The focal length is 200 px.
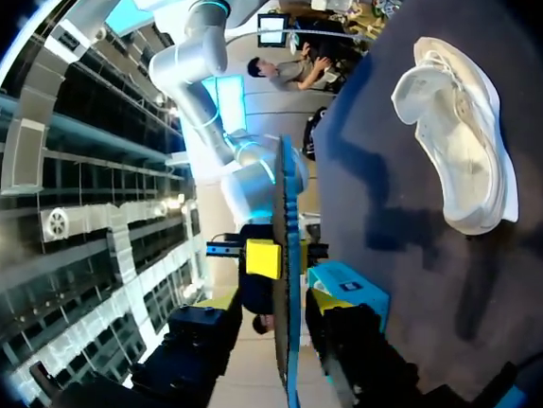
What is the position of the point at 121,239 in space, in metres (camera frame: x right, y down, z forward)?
(-3.746, 0.845, 3.911)

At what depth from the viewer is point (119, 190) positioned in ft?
14.316

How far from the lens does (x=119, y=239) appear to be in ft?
12.666

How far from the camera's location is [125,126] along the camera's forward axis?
14.049ft

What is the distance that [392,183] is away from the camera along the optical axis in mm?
407

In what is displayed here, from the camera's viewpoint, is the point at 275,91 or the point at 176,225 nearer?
the point at 275,91

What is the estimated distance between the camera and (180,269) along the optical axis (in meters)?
6.372

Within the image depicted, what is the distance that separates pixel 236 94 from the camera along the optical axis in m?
1.639

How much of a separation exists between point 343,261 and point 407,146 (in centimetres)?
52.7

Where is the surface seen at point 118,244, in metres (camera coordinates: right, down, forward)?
(-3.772, 0.949, 3.803)

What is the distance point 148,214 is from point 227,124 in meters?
4.755

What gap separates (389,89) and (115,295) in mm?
5511

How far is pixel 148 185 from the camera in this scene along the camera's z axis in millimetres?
5513

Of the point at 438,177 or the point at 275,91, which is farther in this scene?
the point at 275,91

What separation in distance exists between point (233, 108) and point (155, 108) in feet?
18.512

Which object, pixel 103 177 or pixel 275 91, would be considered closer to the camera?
pixel 275 91

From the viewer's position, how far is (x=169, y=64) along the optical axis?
12.77 inches

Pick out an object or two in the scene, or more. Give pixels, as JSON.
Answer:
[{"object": "insole", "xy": [285, 340]}, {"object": "shoe", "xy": [461, 142]}]
